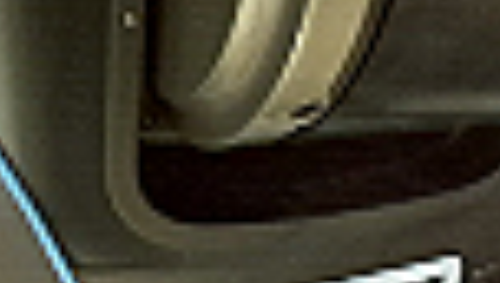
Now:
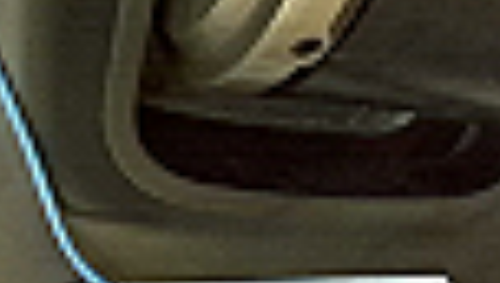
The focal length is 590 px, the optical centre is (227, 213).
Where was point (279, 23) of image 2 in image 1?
[276, 94]
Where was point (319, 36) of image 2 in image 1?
[319, 98]
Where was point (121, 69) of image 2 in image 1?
[117, 135]
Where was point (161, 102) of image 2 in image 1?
[155, 135]
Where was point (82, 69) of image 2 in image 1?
[75, 135]
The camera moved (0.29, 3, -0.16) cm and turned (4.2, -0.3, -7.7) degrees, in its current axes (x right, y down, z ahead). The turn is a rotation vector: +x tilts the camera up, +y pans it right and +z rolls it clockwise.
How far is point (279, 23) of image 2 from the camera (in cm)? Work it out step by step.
In image 1: (276, 94)
Lens distortion: small
With the camera's turn undone = (276, 94) rotated by (-4.2, 0.3, 7.7) degrees = (291, 146)
Disparity in y = 146 - 23 = 123 px
Pixels from centre = 146 - 213 = -67 px
Depth = (focal length * move down - pixels from centre * move ahead) / disparity = (590 * 3 - (-67) * (-0.16)) / 123 = (1770 - 10.72) / 123 = 1759.28 / 123 = 14.3 cm
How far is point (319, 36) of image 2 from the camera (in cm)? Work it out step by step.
In image 1: (319, 98)
Lens distortion: small
With the camera's turn undone = (319, 98) rotated by (-4.2, 0.3, 7.7) degrees = (333, 155)
Disparity in y = 155 - 36 = 119 px
Pixels from centre = 155 - 213 = -58 px
Depth = (focal length * move down - pixels from centre * move ahead) / disparity = (590 * 3 - (-58) * (-0.16)) / 119 = (1770 - 9.28) / 119 = 1760.72 / 119 = 14.8 cm
